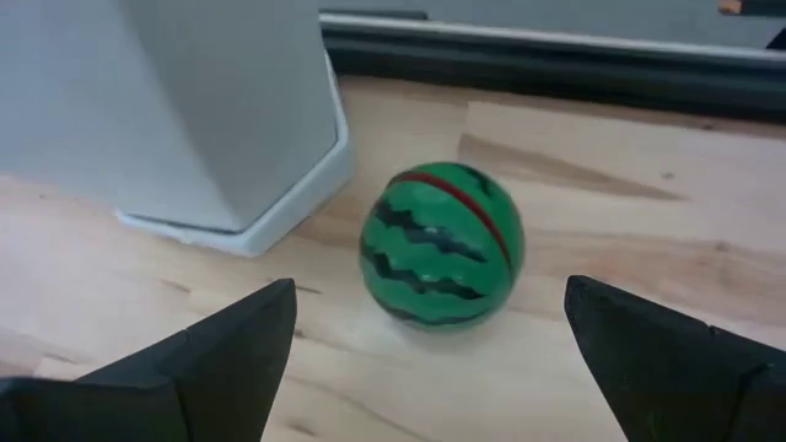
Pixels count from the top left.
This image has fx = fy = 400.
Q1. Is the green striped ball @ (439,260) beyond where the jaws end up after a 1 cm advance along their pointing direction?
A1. yes

